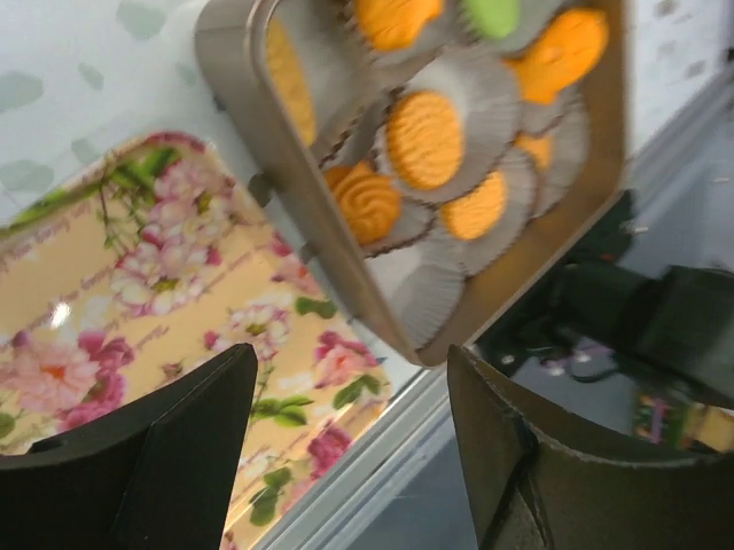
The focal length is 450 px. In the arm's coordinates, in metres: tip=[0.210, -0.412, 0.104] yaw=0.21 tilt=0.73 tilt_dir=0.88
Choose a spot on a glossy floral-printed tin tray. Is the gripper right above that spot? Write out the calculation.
Glossy floral-printed tin tray: at (149, 266)
Going straight down, the gripper lands at: (252, 269)
Gap right in the image ~ -0.043 m
Gap up in the image ~ 0.012 m
Image right, in the arm's axes = (cos(yaw), sin(yaw)) = (cos(0.21), sin(0.21)) = (0.978, 0.208)
Image up, in the arm's axes = (-sin(yaw), cos(yaw)) = (-0.208, 0.978)
Move = gap right * image right + gap up * image up = -0.043 * (0.978, 0.208) + 0.012 * (-0.208, 0.978) = (-0.045, 0.003) m
Target = tip + move = (0.210, -0.412) + (-0.045, 0.003) = (0.165, -0.409) m
Distance to move = sqrt((-0.045)**2 + 0.003**2) = 0.045 m
Lined up (within 0.02 m)? 0.045 >= 0.02, so no
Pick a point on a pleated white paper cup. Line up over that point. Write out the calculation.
Pleated white paper cup: at (475, 80)
Going straight down, the gripper lands at: (252, 269)
Gap right in the image ~ 0.125 m
Gap up in the image ~ 0.084 m
Image right, in the arm's axes = (cos(yaw), sin(yaw)) = (cos(0.21), sin(0.21)) = (0.978, 0.208)
Image up, in the arm's axes = (-sin(yaw), cos(yaw)) = (-0.208, 0.978)
Move = gap right * image right + gap up * image up = 0.125 * (0.978, 0.208) + 0.084 * (-0.208, 0.978) = (0.105, 0.108) m
Target = tip + move = (0.210, -0.412) + (0.105, 0.108) = (0.315, -0.304) m
Distance to move = sqrt(0.105**2 + 0.108**2) = 0.151 m
Lined up already (within 0.02 m)? 0.151 >= 0.02, so no
